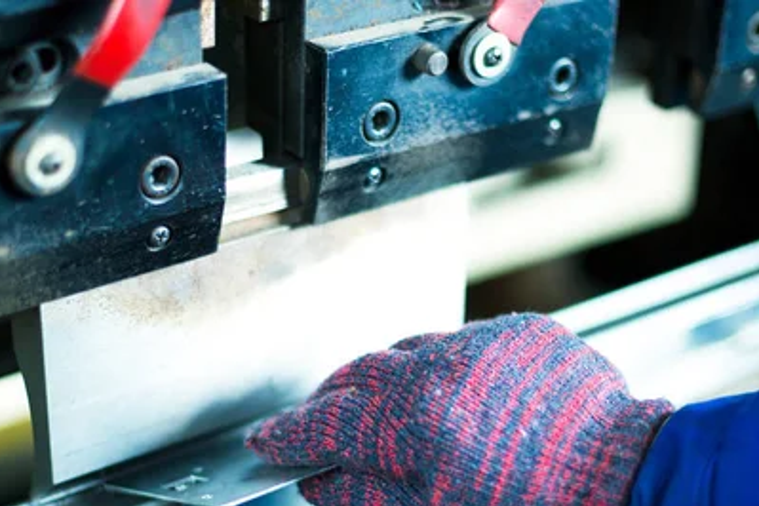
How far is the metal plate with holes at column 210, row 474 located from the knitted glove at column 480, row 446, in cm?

16.2 cm

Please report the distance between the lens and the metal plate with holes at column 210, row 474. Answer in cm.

105.8 cm

